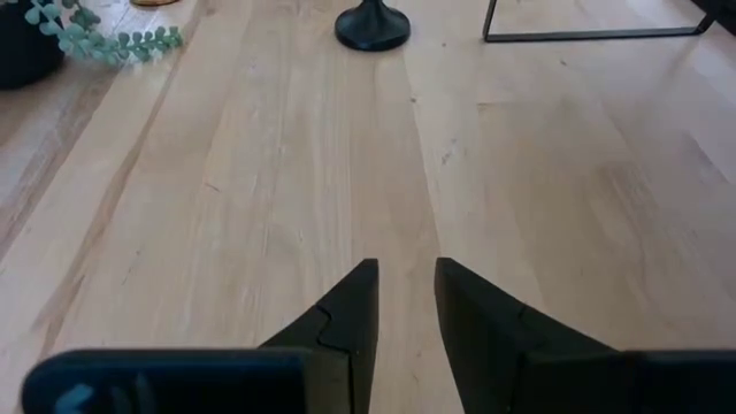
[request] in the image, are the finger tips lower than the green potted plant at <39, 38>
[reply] Yes.
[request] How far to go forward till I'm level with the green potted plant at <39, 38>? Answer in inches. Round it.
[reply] About 8 inches, forward only.
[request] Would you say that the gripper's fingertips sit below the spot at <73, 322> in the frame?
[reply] No.
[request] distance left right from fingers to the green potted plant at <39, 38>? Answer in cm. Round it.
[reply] 26 centimeters left to line up with the green potted plant at <39, 38>.
